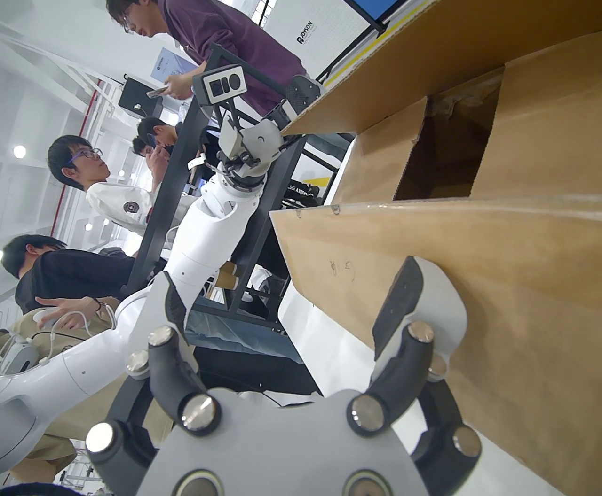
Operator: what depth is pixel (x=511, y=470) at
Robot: 18.7cm.
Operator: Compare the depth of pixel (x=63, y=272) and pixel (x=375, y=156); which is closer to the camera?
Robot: Pixel (x=375, y=156).
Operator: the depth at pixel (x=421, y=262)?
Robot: 9.4cm.
